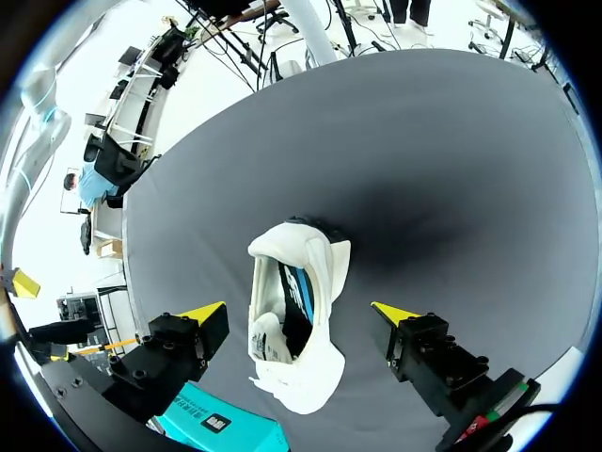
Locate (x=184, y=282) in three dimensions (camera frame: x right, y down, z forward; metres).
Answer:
(-0.251, 0.114, 0.374)

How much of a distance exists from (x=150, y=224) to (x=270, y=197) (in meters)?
0.414

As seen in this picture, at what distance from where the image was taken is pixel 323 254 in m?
0.182

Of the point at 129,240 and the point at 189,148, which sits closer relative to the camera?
the point at 189,148

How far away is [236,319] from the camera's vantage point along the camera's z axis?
31.2cm

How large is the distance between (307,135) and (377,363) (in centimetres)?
34.8

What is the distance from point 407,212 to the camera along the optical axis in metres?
0.216

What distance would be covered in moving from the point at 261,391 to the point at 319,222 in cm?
34.3

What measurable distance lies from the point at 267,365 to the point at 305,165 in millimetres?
249

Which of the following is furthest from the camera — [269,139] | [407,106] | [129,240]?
[129,240]

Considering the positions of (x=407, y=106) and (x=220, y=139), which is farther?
(x=220, y=139)

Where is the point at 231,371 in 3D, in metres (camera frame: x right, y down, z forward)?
(-0.140, 0.292, 0.321)

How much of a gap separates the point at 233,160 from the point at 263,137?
0.069m

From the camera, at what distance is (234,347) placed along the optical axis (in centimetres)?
31.5

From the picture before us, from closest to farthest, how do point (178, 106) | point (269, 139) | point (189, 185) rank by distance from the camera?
point (269, 139)
point (189, 185)
point (178, 106)

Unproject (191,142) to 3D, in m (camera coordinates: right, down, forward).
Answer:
(-0.256, -0.209, 0.388)

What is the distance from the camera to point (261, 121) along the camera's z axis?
1.009 feet

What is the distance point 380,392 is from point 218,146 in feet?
1.705

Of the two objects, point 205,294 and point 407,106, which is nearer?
point 407,106

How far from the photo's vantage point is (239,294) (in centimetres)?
31.0

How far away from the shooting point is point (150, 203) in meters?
0.462

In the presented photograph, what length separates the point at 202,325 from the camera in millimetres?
75

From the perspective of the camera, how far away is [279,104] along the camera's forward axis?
0.294 m
